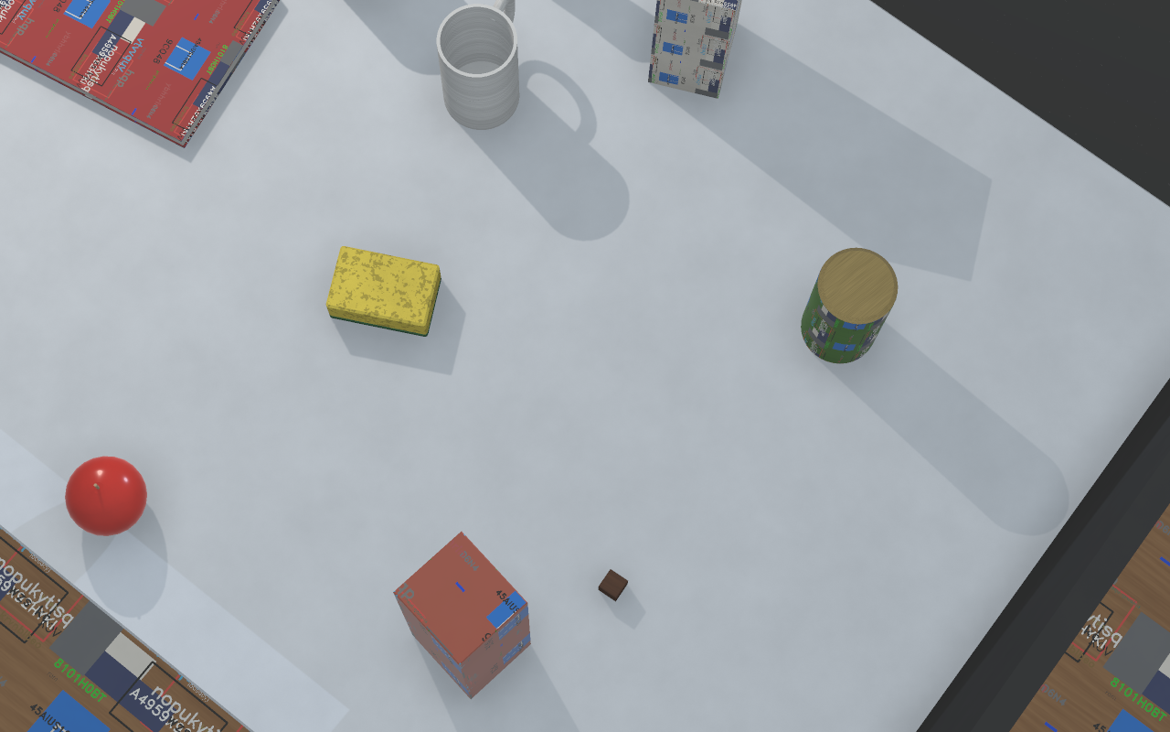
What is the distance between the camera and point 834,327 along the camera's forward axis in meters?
1.618

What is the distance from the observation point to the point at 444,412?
1.691 m

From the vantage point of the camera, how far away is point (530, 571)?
165.2cm

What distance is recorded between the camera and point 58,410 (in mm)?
1686

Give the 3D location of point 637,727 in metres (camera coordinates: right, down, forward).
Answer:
(0.043, 0.299, 1.617)

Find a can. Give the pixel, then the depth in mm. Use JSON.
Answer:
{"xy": [848, 305], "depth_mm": 1595}

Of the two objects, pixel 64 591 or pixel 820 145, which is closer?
pixel 820 145

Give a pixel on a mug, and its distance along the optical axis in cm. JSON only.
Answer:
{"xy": [480, 52], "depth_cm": 176.3}

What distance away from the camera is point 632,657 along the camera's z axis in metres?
1.633

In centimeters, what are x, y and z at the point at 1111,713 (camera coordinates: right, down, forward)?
(60.0, 39.5, 222.6)

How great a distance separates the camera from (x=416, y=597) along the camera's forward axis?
1.435m

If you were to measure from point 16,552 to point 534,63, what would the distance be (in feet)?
3.003

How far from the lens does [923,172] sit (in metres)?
1.761

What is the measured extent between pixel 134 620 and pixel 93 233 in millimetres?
349

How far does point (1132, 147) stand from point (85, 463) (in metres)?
1.073

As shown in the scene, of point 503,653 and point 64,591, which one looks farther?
point 64,591

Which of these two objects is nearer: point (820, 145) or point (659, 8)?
point (659, 8)

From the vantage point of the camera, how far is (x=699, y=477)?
167.8cm

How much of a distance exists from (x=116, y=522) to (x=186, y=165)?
1.115 ft
